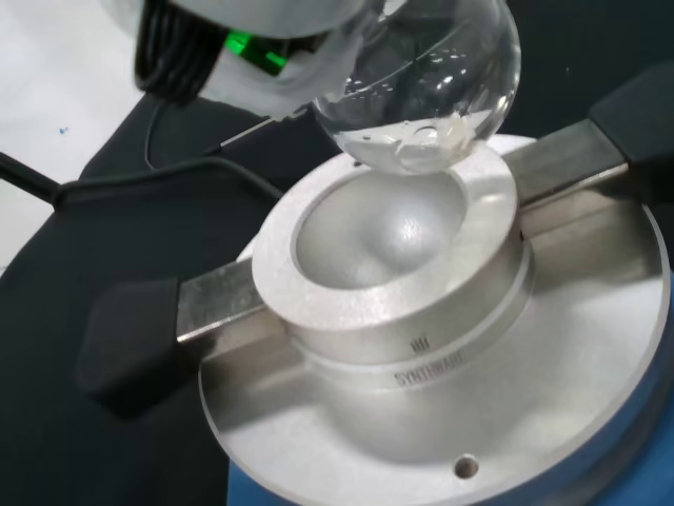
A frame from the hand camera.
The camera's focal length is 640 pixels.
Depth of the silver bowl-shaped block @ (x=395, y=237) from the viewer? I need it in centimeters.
Around 18.6 centimetres
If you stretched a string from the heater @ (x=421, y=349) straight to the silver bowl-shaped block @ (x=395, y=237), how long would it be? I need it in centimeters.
Around 3.7 centimetres
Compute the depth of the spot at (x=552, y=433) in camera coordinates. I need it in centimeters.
Around 14.9 centimetres
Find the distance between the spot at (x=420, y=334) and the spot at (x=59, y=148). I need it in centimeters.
Around 260.7 centimetres
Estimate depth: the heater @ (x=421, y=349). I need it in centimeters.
Around 16.4 centimetres
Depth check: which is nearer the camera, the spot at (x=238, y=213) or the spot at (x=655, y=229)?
The spot at (x=655, y=229)
